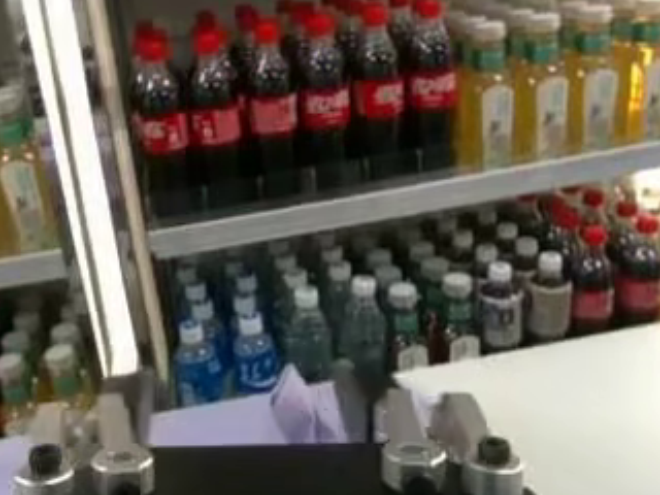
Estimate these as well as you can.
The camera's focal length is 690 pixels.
Which is the closer of the two, the point at x=182, y=397 or the T-shirt near x=308, y=403? the T-shirt near x=308, y=403
Is the point at x=489, y=64 in excess of 40 cm from the lens? yes
In terms of depth, which comes first from the camera: the point at x=351, y=252 or the point at x=508, y=34? the point at x=508, y=34
Camera distance of the point at x=161, y=145 (cm)? 83.4 cm
From the camera's point of view, which is nearer: the point at x=539, y=450 or the point at x=322, y=310? the point at x=539, y=450
